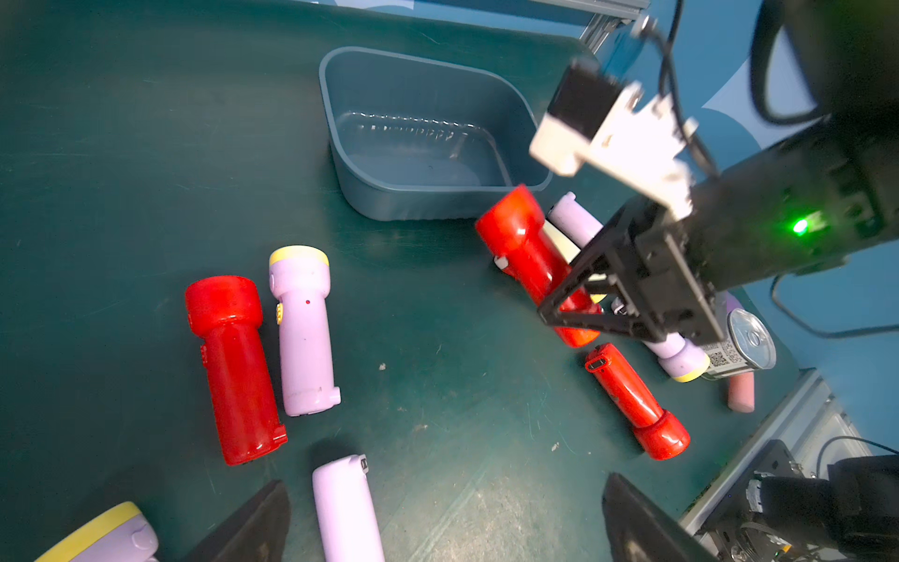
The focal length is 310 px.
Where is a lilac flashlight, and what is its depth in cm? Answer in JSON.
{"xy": [345, 506], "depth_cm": 20.4}
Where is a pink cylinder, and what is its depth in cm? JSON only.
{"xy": [740, 394], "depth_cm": 39.5}
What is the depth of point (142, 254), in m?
0.24
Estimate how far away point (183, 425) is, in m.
0.21
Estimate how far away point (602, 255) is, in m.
0.18
